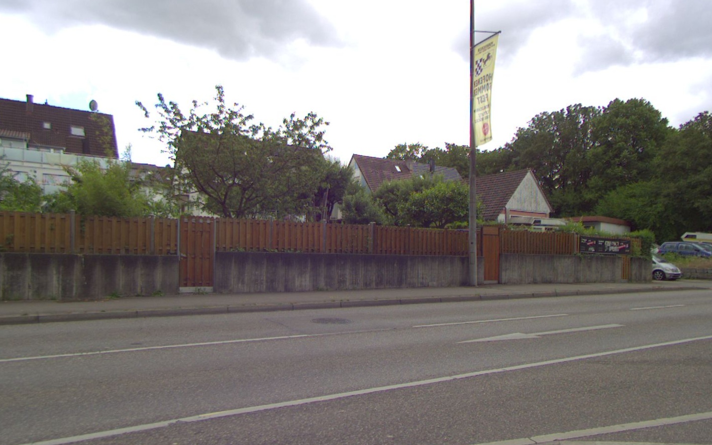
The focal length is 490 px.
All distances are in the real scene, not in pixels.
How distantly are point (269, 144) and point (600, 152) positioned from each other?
58.2m

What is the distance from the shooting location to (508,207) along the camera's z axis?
4615cm

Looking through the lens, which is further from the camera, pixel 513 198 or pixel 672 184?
pixel 672 184

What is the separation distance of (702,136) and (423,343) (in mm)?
58996

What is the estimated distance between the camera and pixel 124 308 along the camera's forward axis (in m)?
9.32

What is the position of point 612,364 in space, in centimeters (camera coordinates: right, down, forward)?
(339, 181, 670)

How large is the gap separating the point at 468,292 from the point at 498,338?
675cm

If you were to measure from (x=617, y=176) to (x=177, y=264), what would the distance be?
63.3 metres

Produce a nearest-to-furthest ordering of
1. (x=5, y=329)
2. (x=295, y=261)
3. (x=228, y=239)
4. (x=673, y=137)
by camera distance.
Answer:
(x=5, y=329) → (x=228, y=239) → (x=295, y=261) → (x=673, y=137)

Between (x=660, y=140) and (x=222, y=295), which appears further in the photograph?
(x=660, y=140)

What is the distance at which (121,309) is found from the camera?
30.2 feet

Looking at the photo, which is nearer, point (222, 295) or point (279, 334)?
point (279, 334)

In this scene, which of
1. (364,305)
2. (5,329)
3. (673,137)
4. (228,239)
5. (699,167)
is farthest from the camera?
(673,137)

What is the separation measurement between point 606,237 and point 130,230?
2229cm

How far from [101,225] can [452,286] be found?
10.9 m

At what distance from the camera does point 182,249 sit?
12894 millimetres

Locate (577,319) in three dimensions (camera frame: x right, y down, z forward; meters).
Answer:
(4.68, 2.00, 10.73)

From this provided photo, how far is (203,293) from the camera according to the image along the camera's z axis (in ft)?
40.7

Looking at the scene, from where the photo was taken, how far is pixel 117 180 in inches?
498

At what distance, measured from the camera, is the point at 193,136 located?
1881 cm

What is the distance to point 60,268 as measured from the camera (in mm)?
11043

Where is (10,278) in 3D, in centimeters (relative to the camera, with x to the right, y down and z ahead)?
(-778, 122, 1042)

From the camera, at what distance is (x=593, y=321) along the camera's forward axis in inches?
419
